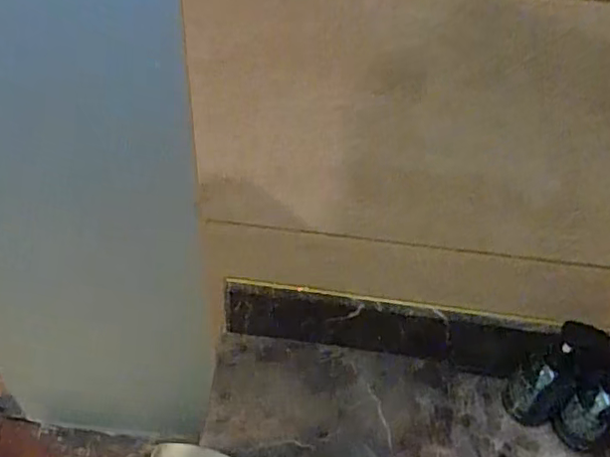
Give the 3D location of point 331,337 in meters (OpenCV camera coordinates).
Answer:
(0.036, 0.147, 0.805)

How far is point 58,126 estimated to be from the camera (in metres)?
0.665

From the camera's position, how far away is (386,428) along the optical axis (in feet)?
2.447

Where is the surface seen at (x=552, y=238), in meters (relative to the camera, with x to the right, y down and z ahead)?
(0.281, 0.012, 0.680)

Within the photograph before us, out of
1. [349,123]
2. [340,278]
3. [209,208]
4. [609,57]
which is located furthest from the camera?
[340,278]

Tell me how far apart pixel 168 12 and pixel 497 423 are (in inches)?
25.35

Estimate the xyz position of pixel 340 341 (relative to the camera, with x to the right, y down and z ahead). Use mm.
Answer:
(48, 153, 807)

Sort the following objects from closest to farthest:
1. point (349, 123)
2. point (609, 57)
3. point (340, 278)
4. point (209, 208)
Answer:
point (609, 57) < point (349, 123) < point (209, 208) < point (340, 278)

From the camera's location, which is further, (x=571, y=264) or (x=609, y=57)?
(x=571, y=264)

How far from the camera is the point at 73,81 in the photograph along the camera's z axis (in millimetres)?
596

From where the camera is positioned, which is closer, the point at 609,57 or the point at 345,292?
the point at 609,57

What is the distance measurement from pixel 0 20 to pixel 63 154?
0.158 metres

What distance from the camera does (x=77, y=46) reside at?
548mm

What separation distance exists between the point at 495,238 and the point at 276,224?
252 millimetres

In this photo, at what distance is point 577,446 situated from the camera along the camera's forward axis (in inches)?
29.51

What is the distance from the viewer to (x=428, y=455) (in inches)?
28.77

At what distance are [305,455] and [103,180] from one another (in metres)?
0.401

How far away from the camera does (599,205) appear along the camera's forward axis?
0.644 metres

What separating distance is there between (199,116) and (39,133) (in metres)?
0.190

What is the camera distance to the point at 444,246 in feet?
2.262

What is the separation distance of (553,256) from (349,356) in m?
0.290

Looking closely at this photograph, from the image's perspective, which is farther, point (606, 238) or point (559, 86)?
point (606, 238)

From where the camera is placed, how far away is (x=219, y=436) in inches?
28.95
